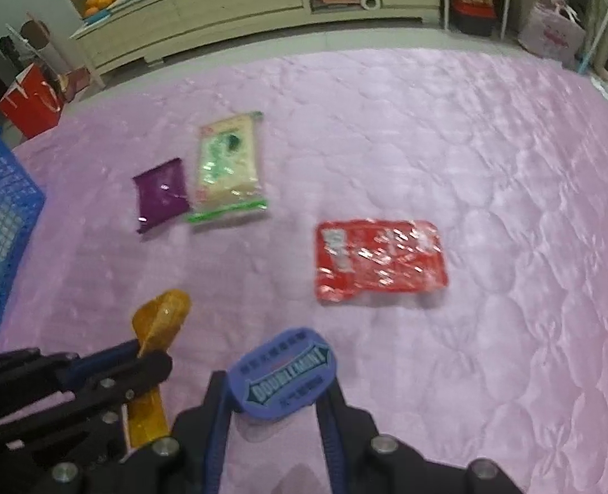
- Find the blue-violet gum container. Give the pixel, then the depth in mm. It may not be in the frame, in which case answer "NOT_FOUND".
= (283,377), 104 millimetres
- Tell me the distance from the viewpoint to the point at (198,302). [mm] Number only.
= 245
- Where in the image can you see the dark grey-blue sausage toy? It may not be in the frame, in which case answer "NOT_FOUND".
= NOT_FOUND
